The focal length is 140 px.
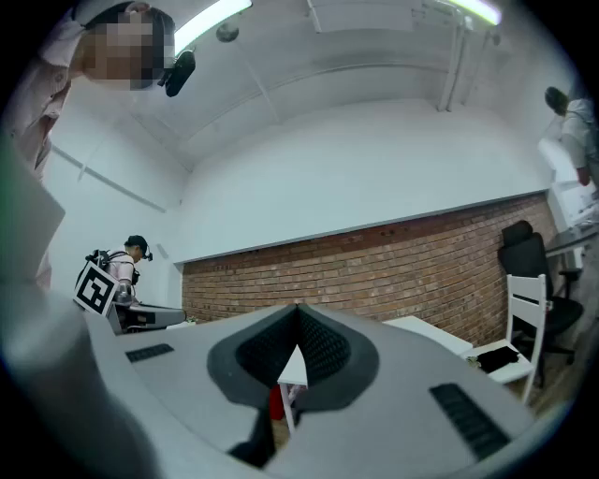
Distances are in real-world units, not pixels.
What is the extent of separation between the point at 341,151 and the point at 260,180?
82.1 centimetres

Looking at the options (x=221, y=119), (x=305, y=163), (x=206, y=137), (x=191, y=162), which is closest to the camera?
(x=305, y=163)

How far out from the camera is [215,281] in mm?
1314

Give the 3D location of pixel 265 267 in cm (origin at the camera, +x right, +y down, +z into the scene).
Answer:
(-31.3, 25.6, 119.2)

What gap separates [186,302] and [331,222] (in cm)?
190.4

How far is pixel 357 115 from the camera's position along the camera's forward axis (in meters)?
1.25

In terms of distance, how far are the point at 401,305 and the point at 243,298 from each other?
4.129 feet

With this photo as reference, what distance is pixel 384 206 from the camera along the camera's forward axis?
90.1 cm

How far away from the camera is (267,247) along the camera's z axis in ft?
4.08

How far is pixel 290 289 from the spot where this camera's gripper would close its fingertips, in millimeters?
1029

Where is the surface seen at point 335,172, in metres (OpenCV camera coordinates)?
(0.285, -0.543, 1.098)

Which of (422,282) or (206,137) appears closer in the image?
(422,282)

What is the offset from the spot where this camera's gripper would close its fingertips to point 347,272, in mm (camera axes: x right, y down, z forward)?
(344, 202, 875)

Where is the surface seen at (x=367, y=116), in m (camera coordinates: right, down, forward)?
(0.740, -1.362, 1.208)

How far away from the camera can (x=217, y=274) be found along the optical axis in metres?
1.33

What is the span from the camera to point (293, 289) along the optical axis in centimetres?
106.2

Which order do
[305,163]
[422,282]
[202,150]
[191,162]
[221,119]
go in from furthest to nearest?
[191,162]
[202,150]
[221,119]
[305,163]
[422,282]

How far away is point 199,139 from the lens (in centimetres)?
159.2

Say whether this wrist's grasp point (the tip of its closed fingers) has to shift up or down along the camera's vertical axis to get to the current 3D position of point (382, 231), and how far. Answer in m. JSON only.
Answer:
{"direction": "up", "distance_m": 0.100}

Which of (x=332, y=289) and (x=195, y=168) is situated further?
(x=195, y=168)

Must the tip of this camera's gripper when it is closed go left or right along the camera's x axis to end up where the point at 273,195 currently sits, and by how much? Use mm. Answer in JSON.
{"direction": "left", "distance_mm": 238}

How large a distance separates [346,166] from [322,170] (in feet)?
0.69

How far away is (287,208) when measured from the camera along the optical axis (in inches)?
44.37

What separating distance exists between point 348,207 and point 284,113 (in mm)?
1585

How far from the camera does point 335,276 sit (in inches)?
39.43

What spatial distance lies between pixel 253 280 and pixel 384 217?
1162mm

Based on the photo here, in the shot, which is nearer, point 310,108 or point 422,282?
point 422,282
